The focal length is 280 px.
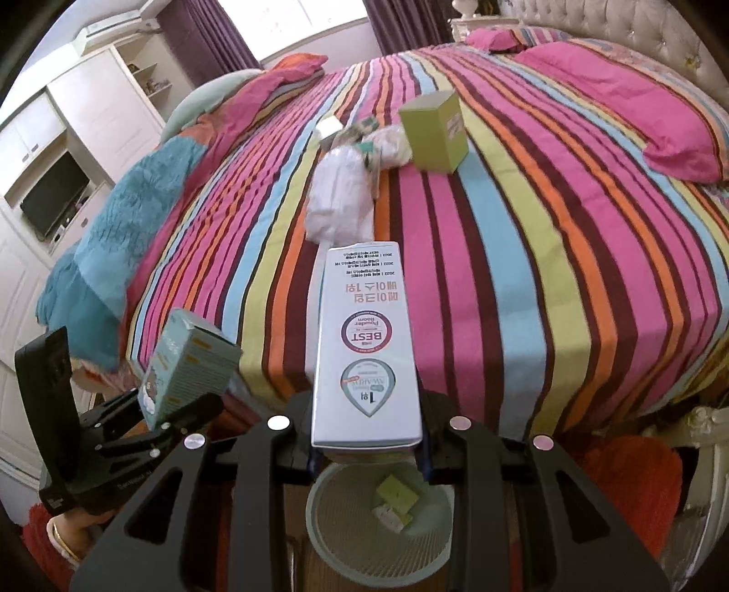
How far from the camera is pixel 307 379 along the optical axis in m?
0.220

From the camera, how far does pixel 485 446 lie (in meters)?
0.064

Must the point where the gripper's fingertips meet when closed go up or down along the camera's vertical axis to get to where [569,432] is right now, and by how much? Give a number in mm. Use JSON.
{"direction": "down", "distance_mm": 120}

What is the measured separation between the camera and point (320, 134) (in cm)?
39.5

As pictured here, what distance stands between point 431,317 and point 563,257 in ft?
0.384

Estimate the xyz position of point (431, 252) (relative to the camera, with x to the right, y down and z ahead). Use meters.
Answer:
(0.051, -0.039, 0.223)

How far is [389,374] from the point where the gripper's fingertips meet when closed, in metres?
0.052

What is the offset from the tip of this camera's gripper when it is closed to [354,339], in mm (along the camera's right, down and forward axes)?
(-6, -24, -41)

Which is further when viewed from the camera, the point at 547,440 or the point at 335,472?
the point at 335,472

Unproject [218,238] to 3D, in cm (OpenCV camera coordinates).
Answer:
(-23.5, -9.6, 38.3)

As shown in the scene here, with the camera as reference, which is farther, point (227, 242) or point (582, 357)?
point (227, 242)

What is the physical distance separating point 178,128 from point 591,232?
112.2cm

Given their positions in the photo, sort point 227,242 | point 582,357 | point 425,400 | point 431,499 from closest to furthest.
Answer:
point 425,400 → point 582,357 → point 227,242 → point 431,499

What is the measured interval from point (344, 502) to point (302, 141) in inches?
27.78

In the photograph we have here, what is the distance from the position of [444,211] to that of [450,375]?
5.83 inches

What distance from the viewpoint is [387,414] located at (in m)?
0.072

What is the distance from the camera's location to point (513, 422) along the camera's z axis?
22.1cm

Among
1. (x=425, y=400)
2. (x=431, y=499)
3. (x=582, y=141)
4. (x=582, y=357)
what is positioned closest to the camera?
(x=425, y=400)

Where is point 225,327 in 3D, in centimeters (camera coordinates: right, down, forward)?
(-15.3, 3.0, 27.1)

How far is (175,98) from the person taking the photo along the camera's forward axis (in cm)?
192.1

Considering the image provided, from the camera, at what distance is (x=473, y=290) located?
194 mm

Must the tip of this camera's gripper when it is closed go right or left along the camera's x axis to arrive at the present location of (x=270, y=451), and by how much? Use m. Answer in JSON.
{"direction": "left", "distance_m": 0.027}

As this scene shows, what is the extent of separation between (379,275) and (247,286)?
8.96 inches

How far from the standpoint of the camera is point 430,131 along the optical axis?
238 millimetres

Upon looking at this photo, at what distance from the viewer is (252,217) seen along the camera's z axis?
0.373m

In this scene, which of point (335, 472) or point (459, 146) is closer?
point (459, 146)

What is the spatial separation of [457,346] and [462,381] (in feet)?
0.083
